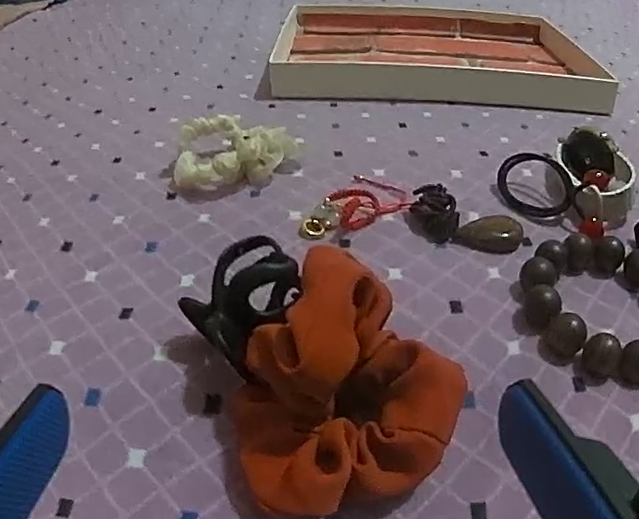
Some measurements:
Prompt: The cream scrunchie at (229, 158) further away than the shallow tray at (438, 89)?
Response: nope

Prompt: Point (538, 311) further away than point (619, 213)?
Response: nope

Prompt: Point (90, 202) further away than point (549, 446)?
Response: yep

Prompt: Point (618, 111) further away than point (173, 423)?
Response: yep

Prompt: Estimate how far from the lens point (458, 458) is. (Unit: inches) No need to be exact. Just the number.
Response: 7

